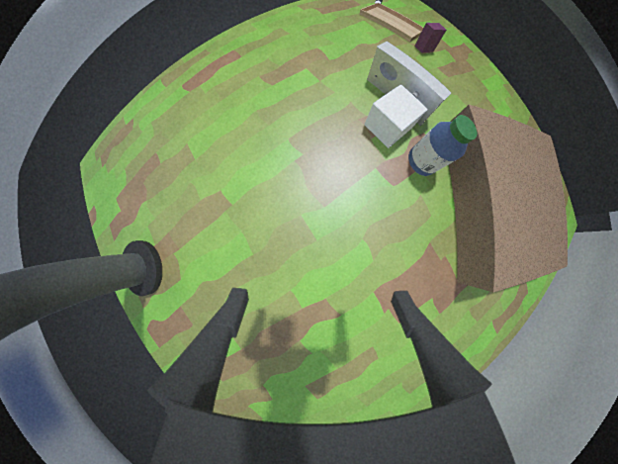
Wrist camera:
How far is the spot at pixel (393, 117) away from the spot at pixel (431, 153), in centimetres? 6
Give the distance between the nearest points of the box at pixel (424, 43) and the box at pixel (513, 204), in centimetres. 19
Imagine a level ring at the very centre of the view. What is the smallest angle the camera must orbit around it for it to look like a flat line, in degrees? 87
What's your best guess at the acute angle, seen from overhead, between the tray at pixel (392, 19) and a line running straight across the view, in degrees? 43
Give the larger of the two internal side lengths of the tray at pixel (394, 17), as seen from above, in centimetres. 13
